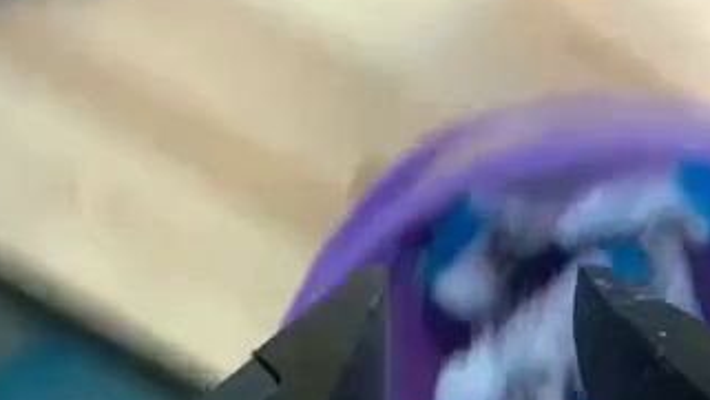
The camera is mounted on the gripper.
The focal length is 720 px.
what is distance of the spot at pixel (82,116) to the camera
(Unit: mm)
roughly 269 millimetres

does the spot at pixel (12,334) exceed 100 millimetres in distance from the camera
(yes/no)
yes

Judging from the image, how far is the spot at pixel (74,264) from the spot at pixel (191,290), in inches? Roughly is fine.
roughly 2 inches

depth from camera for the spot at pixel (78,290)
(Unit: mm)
roughly 291 millimetres

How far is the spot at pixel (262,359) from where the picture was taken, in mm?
roughly 77 millimetres

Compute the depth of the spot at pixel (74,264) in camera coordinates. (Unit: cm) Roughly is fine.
roughly 29 centimetres

